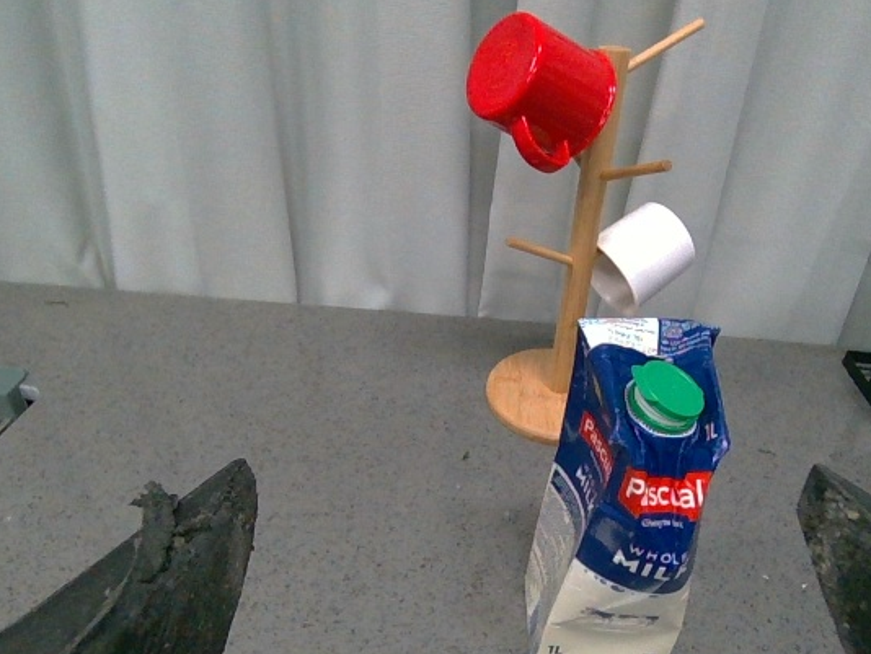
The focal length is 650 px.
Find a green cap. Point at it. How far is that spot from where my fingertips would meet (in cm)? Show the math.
Where the fingertips would meet: at (529, 484), depth: about 10.2 cm
Green cap: at (664, 397), depth: about 27.2 cm
Ahead = object depth - fingertip depth = 27.2 - 10.2 = 17.0 cm
Right of the fingertips: about 7.4 cm
Down from the fingertips: about -0.6 cm
Total distance = sqrt(ahead^2 + right^2 + down^2) = sqrt(17.0^2 + 7.4^2 + (-0.6)^2) = 18.6 cm
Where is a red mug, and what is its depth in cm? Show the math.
Pixel: (537, 85)
Edges: (477, 49), (600, 131)
Size in pixels = sqrt((600 - 477)^2 + (131 - 49)^2) = 148 px
Physical size: about 9.4 cm
Distance = focal length * physical size / size in pixels = 650 * 9.4 / 148 = 41.3 cm
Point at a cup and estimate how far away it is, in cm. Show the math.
Pixel: (646, 250)
Edges: (598, 293), (678, 219)
Size in pixels = sqrt((678 - 598)^2 + (293 - 219)^2) = 109 px
Physical size: about 8.9 cm
Distance = focal length * physical size / size in pixels = 650 * 8.9 / 109 = 53.1 cm
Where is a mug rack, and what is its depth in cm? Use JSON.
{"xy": [526, 388], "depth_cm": 58.9}
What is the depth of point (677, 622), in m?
0.334
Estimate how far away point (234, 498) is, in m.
0.089
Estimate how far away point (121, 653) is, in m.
0.066
